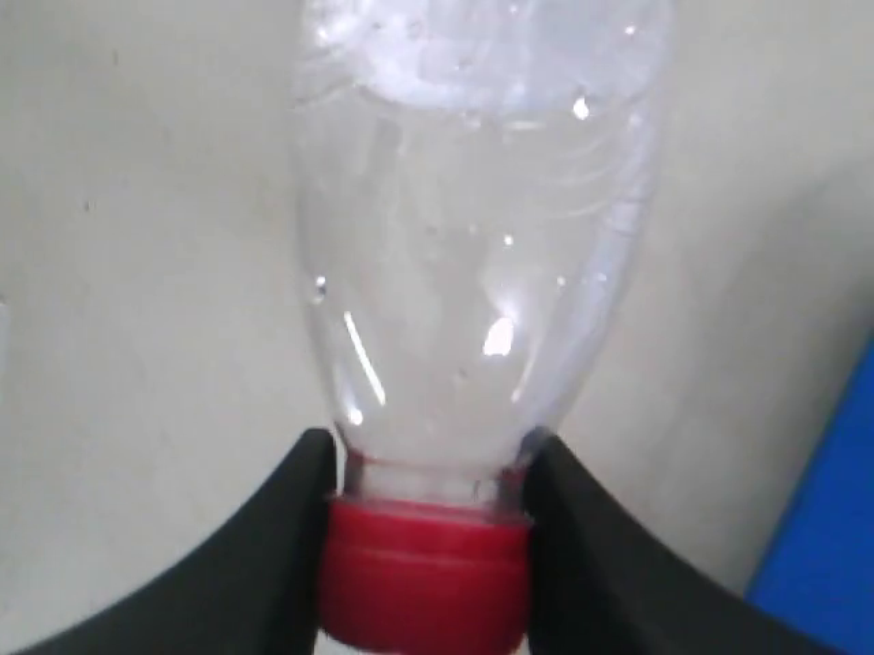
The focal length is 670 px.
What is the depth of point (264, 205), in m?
0.23
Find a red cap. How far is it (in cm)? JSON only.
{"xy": [414, 583], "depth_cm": 8.5}
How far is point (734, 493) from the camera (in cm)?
14.3
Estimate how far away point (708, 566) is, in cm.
14.3
